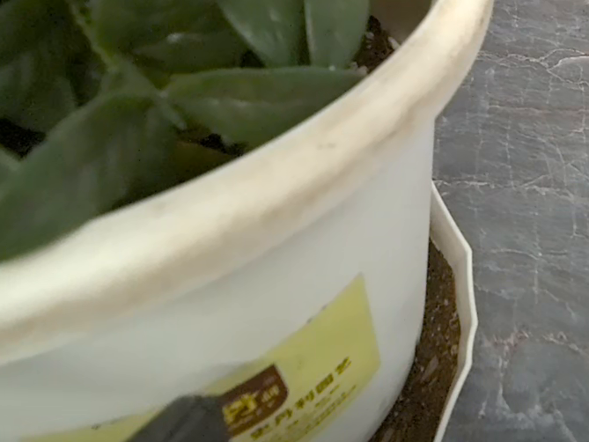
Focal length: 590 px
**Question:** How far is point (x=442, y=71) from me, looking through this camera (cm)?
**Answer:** Around 9.3 cm

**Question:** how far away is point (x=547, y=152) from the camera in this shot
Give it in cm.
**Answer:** Around 25.9 cm

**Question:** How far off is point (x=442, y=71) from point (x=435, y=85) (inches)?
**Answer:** Around 0.1 in

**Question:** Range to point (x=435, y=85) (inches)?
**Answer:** Around 3.7 in

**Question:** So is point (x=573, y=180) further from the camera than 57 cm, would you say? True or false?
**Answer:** False

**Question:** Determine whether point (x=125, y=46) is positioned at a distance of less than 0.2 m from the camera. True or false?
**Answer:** True

